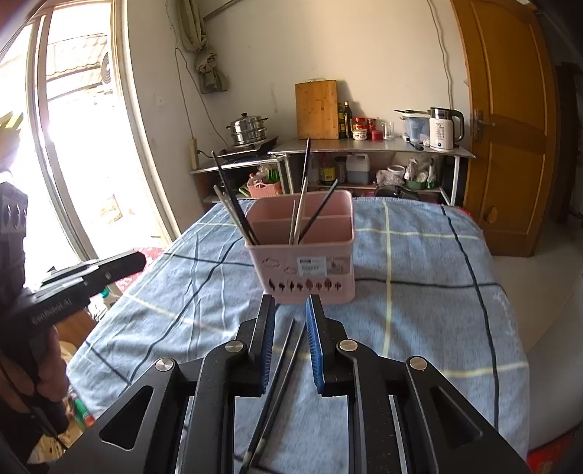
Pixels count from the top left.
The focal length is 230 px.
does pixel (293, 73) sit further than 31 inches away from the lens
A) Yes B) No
A)
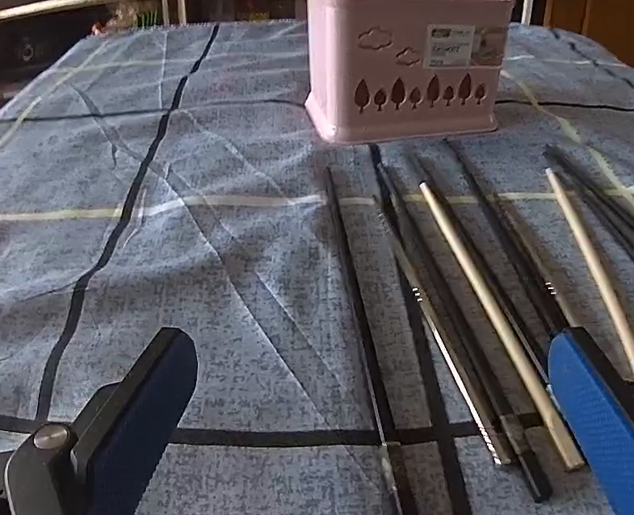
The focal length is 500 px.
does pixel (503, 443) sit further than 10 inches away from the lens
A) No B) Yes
A)
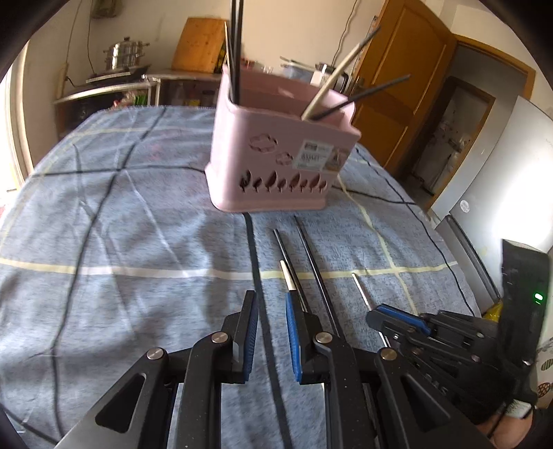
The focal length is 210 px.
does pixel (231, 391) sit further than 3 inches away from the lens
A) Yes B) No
A)
